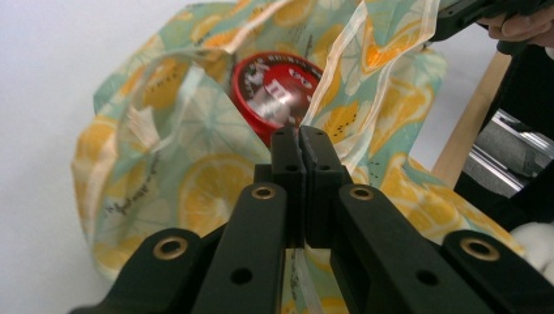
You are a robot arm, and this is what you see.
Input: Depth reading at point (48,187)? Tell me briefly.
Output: Roughly 17.0 centimetres from the viewpoint.
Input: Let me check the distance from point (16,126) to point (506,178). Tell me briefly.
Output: The distance is about 172.5 centimetres.
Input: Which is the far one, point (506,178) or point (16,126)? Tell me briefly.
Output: It's point (506,178).
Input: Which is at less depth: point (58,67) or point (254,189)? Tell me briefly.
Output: Point (254,189) is in front.
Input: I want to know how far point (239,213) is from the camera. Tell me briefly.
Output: Roughly 6.8 centimetres from the viewpoint.
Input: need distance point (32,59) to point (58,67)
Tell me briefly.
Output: 1.9 centimetres or so.
